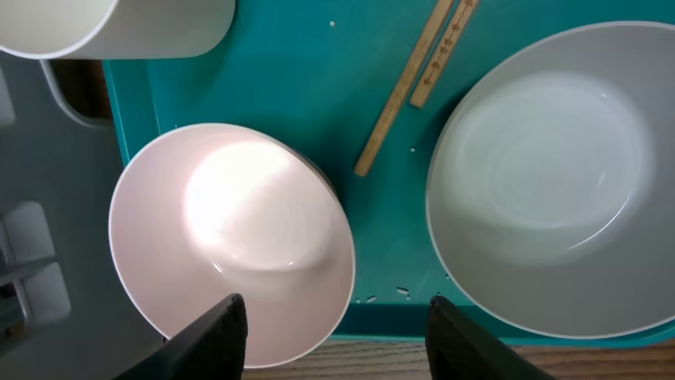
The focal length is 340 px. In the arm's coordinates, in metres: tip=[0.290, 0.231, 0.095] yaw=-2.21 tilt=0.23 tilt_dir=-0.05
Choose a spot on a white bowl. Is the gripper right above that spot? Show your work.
White bowl: at (230, 226)
Going straight down, the gripper lands at: (352, 237)
Offset right in the image ~ -0.075 m
Offset up in the image ~ -0.013 m, after correcting for the viewing angle (in raw pixels, the point is above the landing spot)
Image right, in the arm's axes = (cos(yaw), sin(yaw)) = (cos(-2.21), sin(-2.21)) = (-0.597, -0.803)
Image up, in the arm's axes = (-sin(yaw), cos(yaw)) = (0.803, -0.597)
Move = offset right * image right + offset up * image up = -0.075 * (-0.597, -0.803) + (-0.013) * (0.803, -0.597) = (0.034, 0.068) m
Target = tip + move = (0.290, 0.231) + (0.034, 0.068) = (0.324, 0.299) m
Length of the move = sqrt(0.034**2 + 0.068**2) = 0.076 m
Lined up (within 0.02 m)? 0.076 >= 0.02, so no
